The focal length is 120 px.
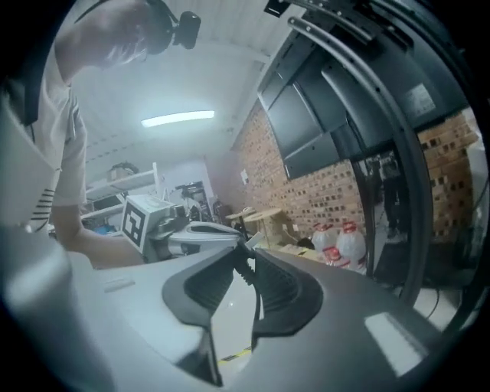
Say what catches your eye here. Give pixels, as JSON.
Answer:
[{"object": "cable", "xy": [238, 265]}]

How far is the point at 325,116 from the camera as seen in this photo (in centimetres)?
31.2

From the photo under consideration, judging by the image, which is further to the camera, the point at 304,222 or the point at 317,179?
the point at 304,222

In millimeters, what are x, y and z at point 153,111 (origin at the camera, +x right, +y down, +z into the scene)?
(-1522, -1327, 1371)

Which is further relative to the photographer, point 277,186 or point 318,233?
point 277,186

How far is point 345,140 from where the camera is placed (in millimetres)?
273

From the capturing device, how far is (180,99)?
1.420 metres

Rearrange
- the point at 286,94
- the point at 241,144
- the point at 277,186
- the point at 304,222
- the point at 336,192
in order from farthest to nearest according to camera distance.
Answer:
the point at 241,144 > the point at 277,186 > the point at 304,222 > the point at 336,192 > the point at 286,94

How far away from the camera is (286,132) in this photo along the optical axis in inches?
20.23

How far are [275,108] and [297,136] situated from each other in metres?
0.244

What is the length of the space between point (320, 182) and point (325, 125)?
0.862 metres

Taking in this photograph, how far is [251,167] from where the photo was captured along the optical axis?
221.0cm

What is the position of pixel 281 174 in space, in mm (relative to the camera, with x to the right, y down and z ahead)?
(481, -232, 1531)

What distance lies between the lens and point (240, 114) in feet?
6.686

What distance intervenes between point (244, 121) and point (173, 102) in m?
1.284

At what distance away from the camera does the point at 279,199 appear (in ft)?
5.492

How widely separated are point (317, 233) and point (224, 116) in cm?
260.8

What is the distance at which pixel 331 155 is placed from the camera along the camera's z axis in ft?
1.049
